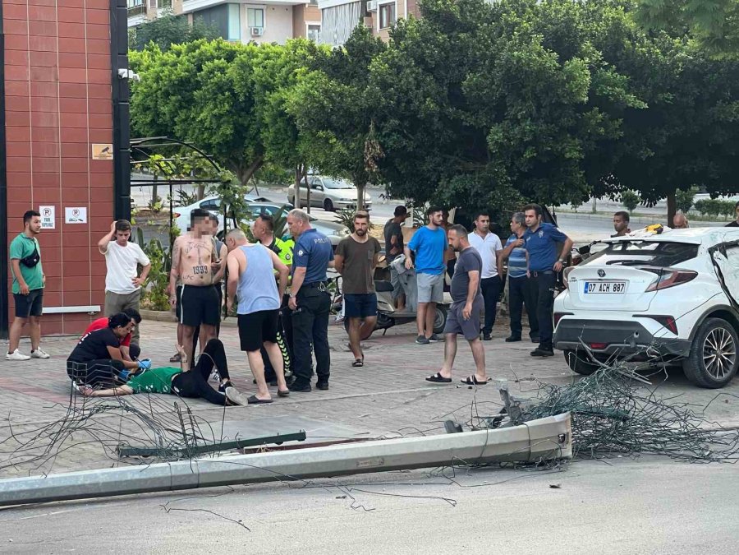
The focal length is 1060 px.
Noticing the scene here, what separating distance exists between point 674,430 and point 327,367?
3670 millimetres

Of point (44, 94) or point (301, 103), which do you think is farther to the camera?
point (301, 103)

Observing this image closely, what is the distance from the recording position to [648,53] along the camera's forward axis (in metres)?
17.1

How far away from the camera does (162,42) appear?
58906mm

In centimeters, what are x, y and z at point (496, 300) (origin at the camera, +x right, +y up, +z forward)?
(175, -32, 1460)

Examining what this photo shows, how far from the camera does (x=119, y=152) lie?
14602 millimetres

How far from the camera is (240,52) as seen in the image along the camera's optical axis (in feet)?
129

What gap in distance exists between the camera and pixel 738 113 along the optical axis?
56.9 feet

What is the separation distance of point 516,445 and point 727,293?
174 inches

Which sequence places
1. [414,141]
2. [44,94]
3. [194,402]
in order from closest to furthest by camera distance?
1. [194,402]
2. [44,94]
3. [414,141]

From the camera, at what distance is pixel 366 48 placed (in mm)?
18062

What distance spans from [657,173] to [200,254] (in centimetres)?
1094

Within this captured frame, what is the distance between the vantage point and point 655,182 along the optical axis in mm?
19453

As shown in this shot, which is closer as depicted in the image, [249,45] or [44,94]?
[44,94]

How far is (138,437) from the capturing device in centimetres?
830

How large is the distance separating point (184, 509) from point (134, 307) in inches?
240

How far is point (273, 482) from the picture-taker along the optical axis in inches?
282

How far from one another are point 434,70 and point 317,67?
2423 millimetres

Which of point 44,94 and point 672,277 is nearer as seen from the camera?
point 672,277

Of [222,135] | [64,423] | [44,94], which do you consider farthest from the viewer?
[222,135]

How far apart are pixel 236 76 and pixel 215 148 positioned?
2786 mm

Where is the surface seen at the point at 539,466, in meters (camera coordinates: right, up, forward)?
(1.22, -1.36, 7.59)

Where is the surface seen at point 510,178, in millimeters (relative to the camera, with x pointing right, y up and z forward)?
(2199, 1539, 16500)
